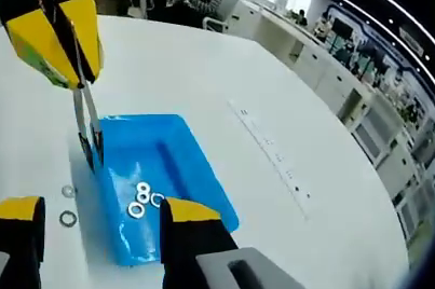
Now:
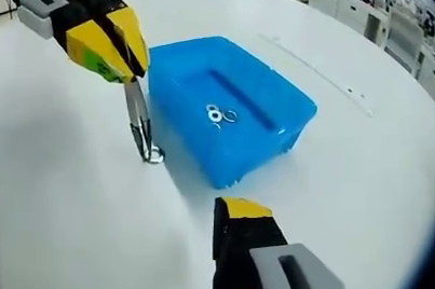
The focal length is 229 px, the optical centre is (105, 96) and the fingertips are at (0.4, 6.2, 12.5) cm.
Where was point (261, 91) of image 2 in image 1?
[195, 185]
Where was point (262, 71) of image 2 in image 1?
[202, 166]
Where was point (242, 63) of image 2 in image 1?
[187, 148]
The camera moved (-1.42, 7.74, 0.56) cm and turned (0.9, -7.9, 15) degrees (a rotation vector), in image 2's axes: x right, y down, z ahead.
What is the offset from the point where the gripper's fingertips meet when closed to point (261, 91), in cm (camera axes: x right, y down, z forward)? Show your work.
Match in image 1: (195, 185)
Lens distortion: too large to triangulate
Estimated depth: about 21.4 cm
Right of the camera: about 17.6 cm
Down from the camera: about -0.6 cm
Offset = (right, down, depth) - fingertips = (17.6, -0.6, 21.4) - (0.4, 6.2, 12.5) = (17.2, -6.8, 8.9) cm
Between the fingers? no
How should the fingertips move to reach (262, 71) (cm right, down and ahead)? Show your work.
Match in image 1: (202, 166)
Lens distortion: too large to triangulate
Estimated depth: about 20.9 cm
Right of the camera: about 17.5 cm
Down from the camera: about -2.8 cm
Offset = (right, down, depth) - fingertips = (17.5, -2.8, 20.9) - (0.4, 6.2, 12.5) = (17.1, -9.0, 8.4) cm
Between the fingers? no
